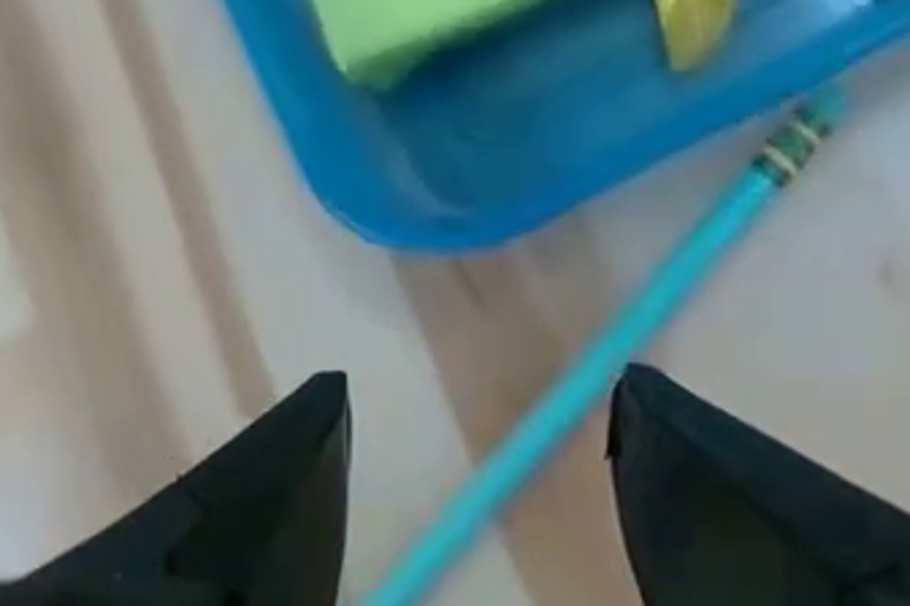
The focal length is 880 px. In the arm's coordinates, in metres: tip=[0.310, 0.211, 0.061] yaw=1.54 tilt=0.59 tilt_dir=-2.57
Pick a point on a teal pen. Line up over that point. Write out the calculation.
Teal pen: pixel (556, 417)
Where the gripper would land: (573, 391)
Gap right in the image: about -0.004 m
Gap up in the image: about -0.005 m
Image right, in the arm's axes = (cos(yaw), sin(yaw)) = (cos(1.54), sin(1.54)) = (0.031, 1.000)
Image up, in the arm's axes = (-sin(yaw), cos(yaw)) = (-1.000, 0.031)
Move = gap right * image right + gap up * image up = -0.004 * (0.031, 1.000) + (-0.005) * (-1.000, 0.031) = (0.005, -0.004) m
New position = tip + move = (0.310, 0.211) + (0.005, -0.004) = (0.315, 0.207) m
Distance to move = sqrt(0.005^2 + (-0.004)^2) = 0.006 m
Lined up to begin with (within 0.02 m)? 0.006 < 0.02, so yes
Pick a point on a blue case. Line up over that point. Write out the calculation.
Blue case: pixel (537, 114)
Where the gripper would land: (573, 391)
Gap right in the image: about -0.006 m
Gap up in the image: about 0.054 m
Image right, in the arm's axes = (cos(yaw), sin(yaw)) = (cos(1.54), sin(1.54)) = (0.031, 1.000)
Image up, in the arm's axes = (-sin(yaw), cos(yaw)) = (-1.000, 0.031)
Move = gap right * image right + gap up * image up = -0.006 * (0.031, 1.000) + 0.054 * (-1.000, 0.031) = (-0.054, -0.004) m
New position = tip + move = (0.310, 0.211) + (-0.054, -0.004) = (0.256, 0.207) m
Distance to move = sqrt((-0.054)^2 + (-0.004)^2) = 0.054 m
Lined up to begin with (within 0.02 m)? 0.054 >= 0.02, so no
